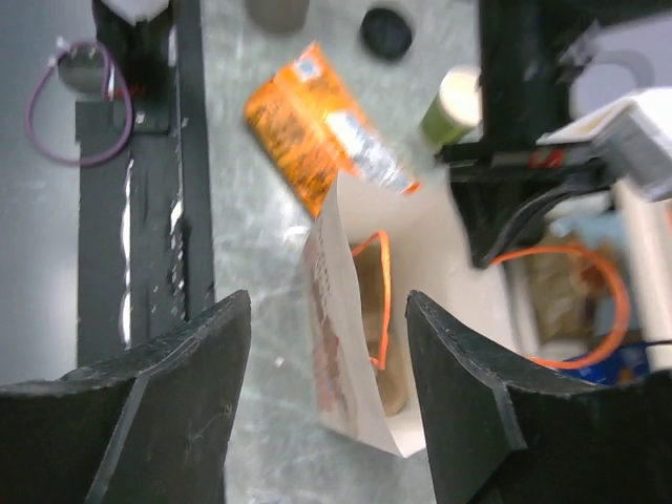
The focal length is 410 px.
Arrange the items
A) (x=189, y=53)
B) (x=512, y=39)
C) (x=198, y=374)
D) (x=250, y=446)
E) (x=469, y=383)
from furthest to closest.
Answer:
(x=189, y=53), (x=250, y=446), (x=512, y=39), (x=198, y=374), (x=469, y=383)

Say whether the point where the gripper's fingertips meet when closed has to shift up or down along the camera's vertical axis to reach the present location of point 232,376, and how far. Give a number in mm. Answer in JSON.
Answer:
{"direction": "down", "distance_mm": 20}

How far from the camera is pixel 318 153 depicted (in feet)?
1.908

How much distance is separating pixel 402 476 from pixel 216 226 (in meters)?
0.400

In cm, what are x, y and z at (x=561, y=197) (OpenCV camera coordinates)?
(14.5, -3.5, 27.5)

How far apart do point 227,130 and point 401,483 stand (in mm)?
529

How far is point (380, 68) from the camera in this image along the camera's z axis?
70.0 cm

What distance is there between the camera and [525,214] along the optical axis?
277 mm

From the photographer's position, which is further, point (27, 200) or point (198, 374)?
point (27, 200)

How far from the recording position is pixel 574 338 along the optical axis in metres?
0.596

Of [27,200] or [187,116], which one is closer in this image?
[27,200]

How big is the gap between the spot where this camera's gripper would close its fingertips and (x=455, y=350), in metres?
0.065

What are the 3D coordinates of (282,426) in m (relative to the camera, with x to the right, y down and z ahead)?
(-0.074, 0.214, 0.498)

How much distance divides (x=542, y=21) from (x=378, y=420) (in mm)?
272

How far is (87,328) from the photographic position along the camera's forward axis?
47.1 centimetres

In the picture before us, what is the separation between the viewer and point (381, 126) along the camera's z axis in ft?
2.183

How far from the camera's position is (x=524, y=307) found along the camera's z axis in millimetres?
610

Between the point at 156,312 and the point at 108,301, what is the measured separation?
55 millimetres

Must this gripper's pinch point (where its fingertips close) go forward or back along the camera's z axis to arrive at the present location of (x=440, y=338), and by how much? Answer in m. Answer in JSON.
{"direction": "back", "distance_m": 0.050}

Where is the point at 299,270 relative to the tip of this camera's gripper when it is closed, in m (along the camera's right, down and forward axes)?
(-0.054, 0.010, 0.410)

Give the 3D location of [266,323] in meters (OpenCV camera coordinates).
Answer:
(-0.099, 0.095, 0.529)

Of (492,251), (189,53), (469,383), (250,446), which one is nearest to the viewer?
(469,383)

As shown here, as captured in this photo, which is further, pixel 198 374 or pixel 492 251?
pixel 492 251

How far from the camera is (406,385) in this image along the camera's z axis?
1.624 ft

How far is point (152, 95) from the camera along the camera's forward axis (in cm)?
57.1

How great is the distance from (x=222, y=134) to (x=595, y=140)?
0.496 metres

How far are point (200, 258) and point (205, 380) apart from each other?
45.8 centimetres
